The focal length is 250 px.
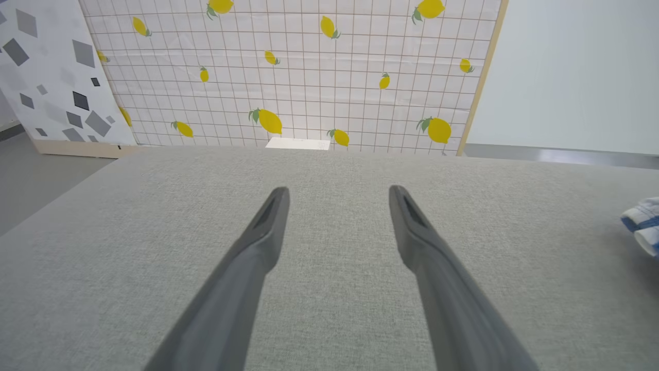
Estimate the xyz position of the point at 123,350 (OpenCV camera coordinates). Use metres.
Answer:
(-0.133, 0.115, 0.155)

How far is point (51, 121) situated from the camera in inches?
40.65

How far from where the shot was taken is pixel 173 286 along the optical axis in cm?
19.2

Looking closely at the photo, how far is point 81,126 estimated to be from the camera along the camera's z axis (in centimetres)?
102.3

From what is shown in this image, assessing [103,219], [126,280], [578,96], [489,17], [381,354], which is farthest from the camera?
[578,96]

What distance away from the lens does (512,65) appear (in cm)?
88.4

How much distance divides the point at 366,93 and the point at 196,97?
0.598 meters

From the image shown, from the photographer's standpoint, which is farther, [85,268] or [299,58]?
[299,58]

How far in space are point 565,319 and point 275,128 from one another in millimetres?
882

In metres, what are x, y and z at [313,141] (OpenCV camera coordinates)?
(-0.051, -0.125, 0.919)

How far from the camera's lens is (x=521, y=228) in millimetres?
241

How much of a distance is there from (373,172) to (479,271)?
16.8cm

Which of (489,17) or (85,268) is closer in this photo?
(85,268)

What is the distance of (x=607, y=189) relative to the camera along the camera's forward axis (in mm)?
308

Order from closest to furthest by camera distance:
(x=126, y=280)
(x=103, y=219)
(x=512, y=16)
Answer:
(x=126, y=280), (x=103, y=219), (x=512, y=16)

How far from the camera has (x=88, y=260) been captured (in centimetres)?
21.5

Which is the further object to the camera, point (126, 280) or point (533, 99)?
point (533, 99)

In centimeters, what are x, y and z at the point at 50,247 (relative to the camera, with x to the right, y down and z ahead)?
(-26.9, 7.1, 22.8)

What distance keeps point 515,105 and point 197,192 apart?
1.149m

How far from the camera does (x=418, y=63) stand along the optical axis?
0.756 m

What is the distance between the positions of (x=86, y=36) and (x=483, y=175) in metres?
1.215

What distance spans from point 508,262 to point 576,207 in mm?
148

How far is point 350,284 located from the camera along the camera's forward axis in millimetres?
192
